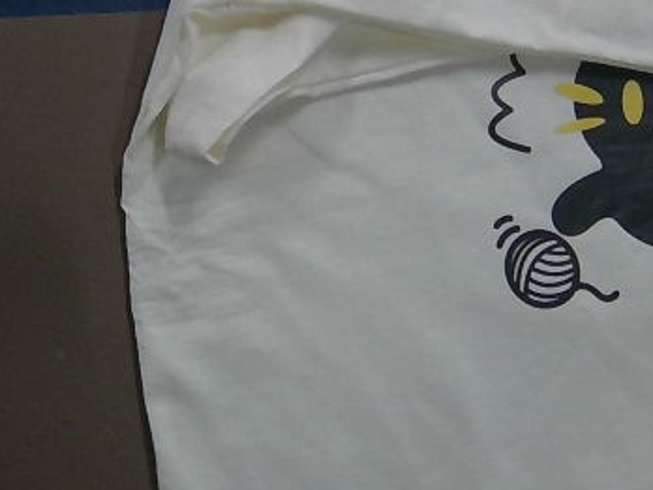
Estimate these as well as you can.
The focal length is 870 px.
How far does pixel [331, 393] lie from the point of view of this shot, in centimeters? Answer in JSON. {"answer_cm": 33.1}
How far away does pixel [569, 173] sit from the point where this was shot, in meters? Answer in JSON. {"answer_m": 0.355}
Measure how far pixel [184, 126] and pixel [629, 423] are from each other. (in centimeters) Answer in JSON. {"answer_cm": 20.3}
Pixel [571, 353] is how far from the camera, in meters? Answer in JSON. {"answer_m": 0.344}
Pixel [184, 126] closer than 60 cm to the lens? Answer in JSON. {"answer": true}
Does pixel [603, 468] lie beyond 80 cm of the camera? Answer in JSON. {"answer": false}
